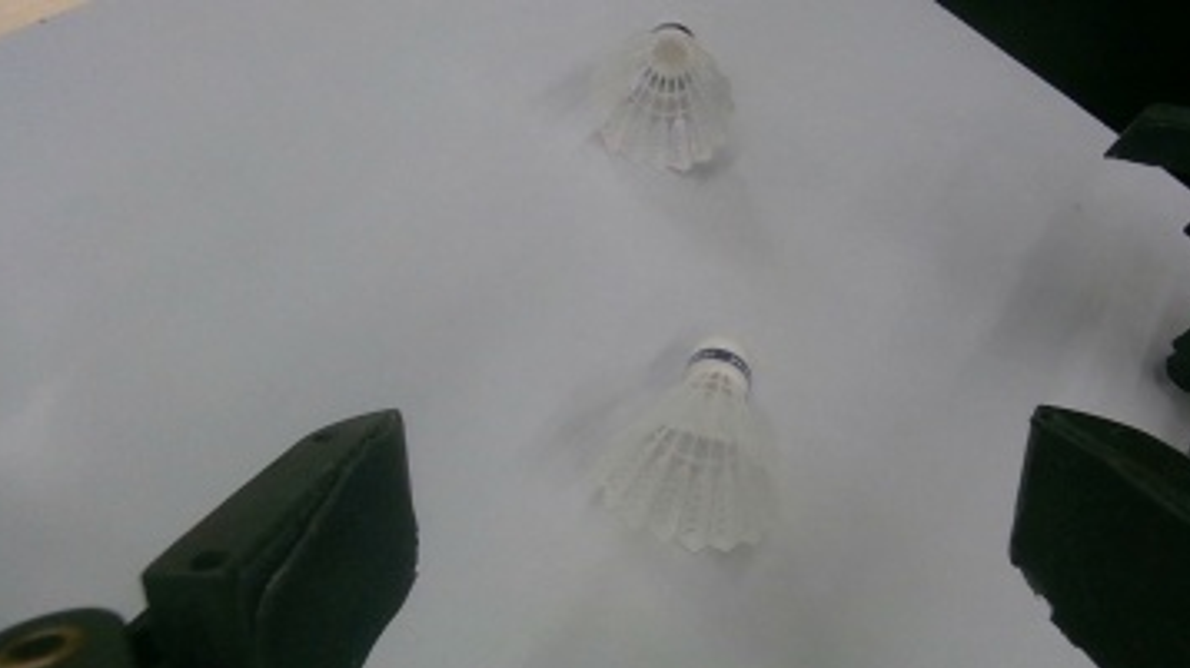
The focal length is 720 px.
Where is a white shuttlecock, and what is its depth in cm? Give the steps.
Position in the image: (663, 88)
Opposite edges: (608, 147), (714, 68)
Span in pixels = sqrt((714 - 608)^2 + (147 - 68)^2) = 132 px
Real span: about 6.2 cm
Distance = focal length * real span / span in pixels = 720 * 6.2 / 132 = 33.8 cm
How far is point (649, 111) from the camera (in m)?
0.350
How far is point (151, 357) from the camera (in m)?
0.245
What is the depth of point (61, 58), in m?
0.280
